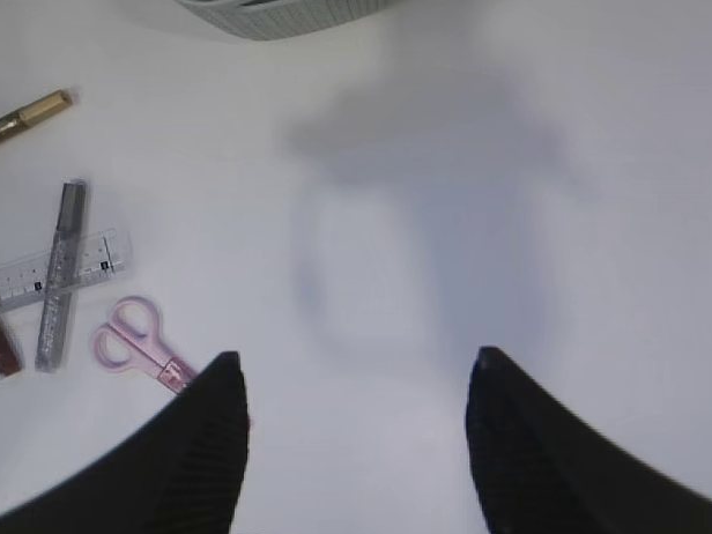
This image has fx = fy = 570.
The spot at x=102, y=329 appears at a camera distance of 0.398 m.
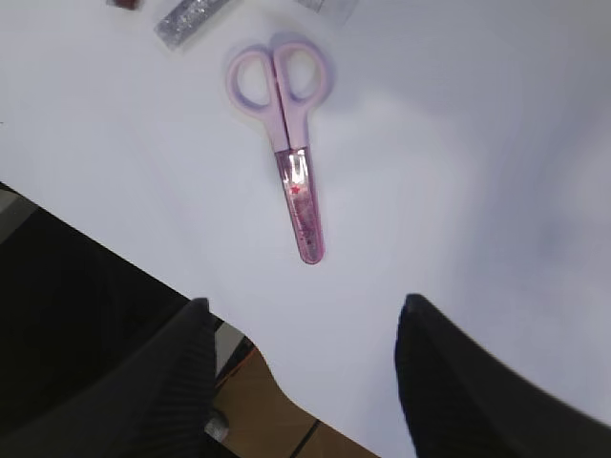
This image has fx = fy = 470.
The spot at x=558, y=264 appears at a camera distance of 0.260 m.
